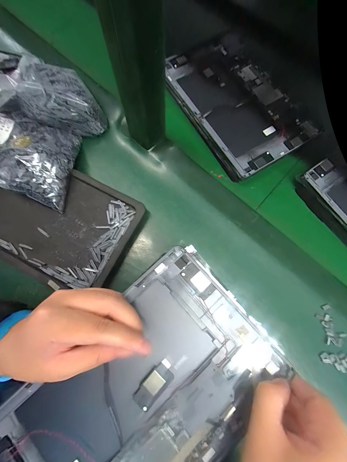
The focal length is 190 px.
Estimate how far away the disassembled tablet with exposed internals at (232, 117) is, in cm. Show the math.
Edge pixels: (199, 48), (276, 160)
True span ≈ 22.1 cm
Span in the image = sqrt((276 - 199)^2 + (160 - 48)^2) = 136 px
Depth = focal length * true span / span in the image = 190 * 22.1 / 136 = 30.9 cm
